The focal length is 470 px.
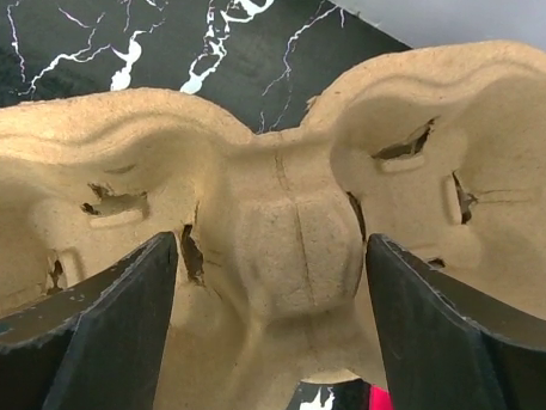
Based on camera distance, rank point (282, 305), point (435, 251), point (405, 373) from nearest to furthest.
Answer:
1. point (405, 373)
2. point (282, 305)
3. point (435, 251)

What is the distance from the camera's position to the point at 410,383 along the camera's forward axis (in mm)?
104

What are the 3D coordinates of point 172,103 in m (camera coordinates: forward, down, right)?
(0.129, -0.028, -0.028)

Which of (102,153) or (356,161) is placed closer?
(102,153)

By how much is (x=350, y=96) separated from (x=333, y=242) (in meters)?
0.043

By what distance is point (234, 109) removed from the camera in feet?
0.791

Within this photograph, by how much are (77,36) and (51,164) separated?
0.131m

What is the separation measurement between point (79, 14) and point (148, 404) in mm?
190

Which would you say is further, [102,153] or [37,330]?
[102,153]

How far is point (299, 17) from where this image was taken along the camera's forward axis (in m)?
0.246

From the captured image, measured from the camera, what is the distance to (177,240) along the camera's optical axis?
16.0cm

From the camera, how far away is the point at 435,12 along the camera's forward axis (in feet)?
0.716

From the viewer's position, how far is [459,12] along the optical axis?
20.9cm

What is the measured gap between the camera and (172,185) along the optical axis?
0.157 meters

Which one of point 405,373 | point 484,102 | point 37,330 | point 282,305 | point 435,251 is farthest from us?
point 435,251

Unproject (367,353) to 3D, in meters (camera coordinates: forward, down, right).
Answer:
(0.139, 0.043, 0.028)

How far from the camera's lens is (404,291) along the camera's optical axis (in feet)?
0.351

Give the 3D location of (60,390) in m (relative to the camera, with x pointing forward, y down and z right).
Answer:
(0.072, 0.028, -0.032)

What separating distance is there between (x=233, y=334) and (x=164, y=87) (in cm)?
14.0

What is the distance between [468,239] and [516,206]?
2.1cm

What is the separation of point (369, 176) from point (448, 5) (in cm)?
10.0

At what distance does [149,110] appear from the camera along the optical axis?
12.6 cm

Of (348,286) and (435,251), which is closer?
(348,286)
